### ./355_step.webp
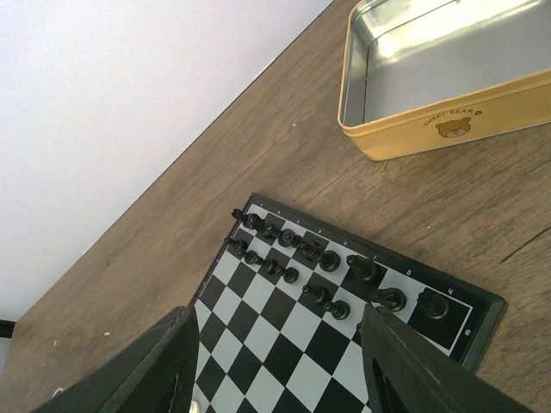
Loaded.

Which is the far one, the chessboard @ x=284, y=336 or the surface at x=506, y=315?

the chessboard @ x=284, y=336

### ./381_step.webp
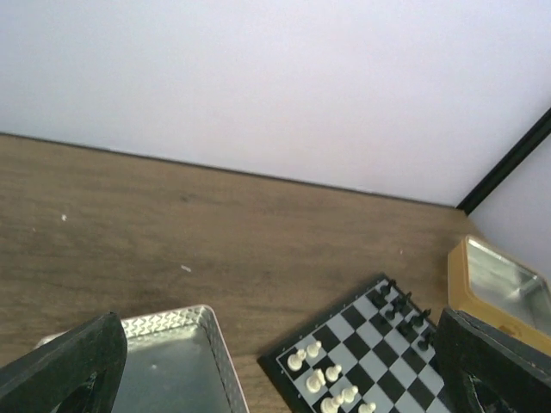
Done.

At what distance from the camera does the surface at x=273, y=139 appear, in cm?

around 67.5 centimeters

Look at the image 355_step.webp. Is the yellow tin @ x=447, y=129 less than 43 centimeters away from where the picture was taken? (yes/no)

yes

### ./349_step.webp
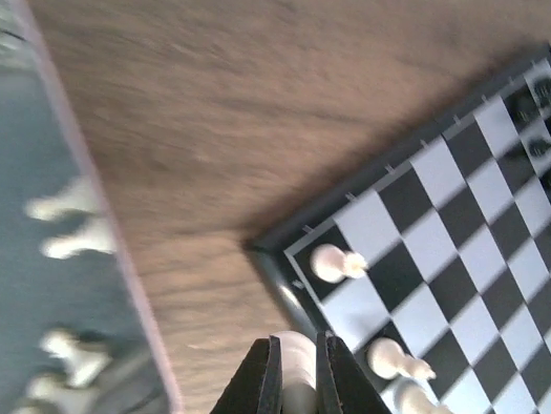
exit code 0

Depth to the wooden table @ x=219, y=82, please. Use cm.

around 21.6 centimeters

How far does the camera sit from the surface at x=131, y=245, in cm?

around 19.3 centimeters

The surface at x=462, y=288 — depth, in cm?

around 24.7 centimeters

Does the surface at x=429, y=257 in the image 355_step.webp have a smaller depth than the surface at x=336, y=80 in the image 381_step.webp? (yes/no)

yes

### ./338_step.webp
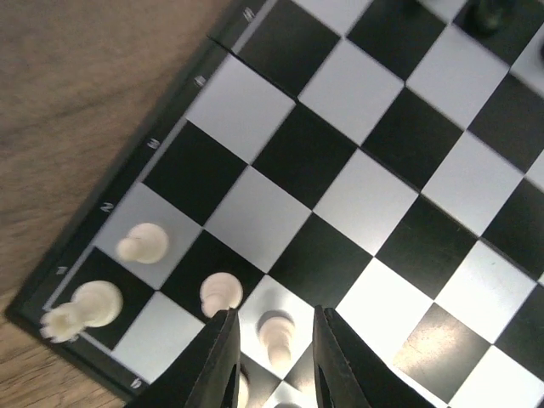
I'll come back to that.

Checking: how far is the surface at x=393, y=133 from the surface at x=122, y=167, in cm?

around 11.1 centimeters

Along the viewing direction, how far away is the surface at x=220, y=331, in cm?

around 7.6 centimeters

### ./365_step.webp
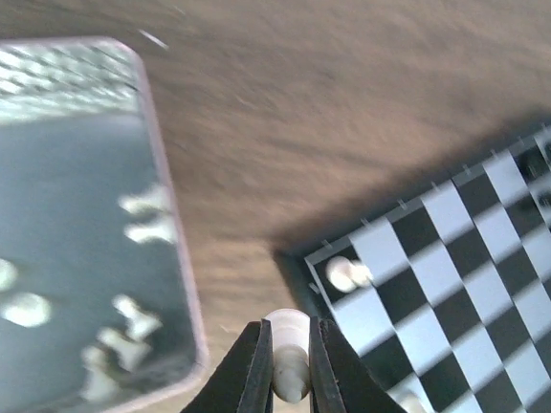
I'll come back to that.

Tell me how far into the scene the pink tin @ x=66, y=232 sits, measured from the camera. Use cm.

around 20.8 centimeters

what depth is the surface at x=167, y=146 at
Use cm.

around 23.5 centimeters

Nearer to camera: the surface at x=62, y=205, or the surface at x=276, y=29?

the surface at x=62, y=205

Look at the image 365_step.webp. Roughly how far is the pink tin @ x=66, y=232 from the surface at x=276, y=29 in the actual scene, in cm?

around 19.4 centimeters

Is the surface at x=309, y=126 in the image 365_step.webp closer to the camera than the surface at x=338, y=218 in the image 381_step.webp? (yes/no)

yes

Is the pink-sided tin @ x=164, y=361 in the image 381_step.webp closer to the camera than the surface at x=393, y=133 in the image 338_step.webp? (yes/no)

no

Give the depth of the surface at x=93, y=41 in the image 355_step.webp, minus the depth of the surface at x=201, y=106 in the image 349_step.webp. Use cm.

28.0 centimeters

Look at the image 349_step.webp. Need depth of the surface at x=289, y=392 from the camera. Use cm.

around 9.2 centimeters

